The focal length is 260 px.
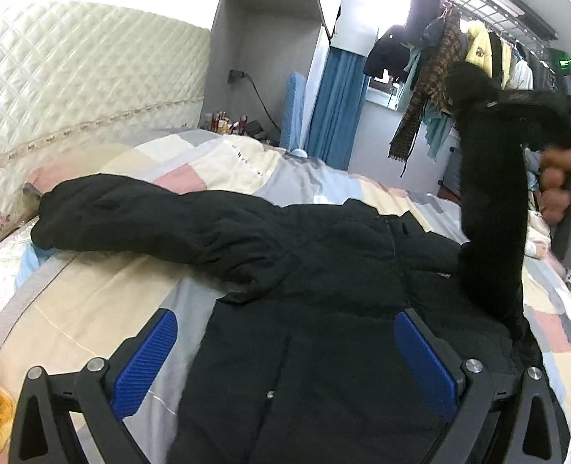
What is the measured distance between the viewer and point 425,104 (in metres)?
1.21

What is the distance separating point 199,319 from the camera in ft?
0.94

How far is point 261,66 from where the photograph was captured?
1.23 metres

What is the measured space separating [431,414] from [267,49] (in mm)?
1591

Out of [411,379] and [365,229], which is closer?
[411,379]

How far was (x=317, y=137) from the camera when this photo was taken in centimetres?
206.1

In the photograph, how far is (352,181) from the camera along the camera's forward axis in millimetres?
863

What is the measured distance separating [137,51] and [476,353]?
1.04 m

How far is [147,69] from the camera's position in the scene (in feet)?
1.97

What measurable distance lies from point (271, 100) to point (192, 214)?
3.998 feet

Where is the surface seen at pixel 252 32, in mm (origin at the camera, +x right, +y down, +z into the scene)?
(-188, -1139, 1132)

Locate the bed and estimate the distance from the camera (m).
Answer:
(92,308), 0.244 m

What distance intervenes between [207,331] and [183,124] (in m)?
0.95

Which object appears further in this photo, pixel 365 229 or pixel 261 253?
pixel 365 229

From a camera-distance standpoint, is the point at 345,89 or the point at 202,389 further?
the point at 345,89

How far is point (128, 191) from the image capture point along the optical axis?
0.31 meters

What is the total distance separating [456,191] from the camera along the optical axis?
1851mm

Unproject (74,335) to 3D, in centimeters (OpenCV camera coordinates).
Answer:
(-24.8, 12.0, 20.5)
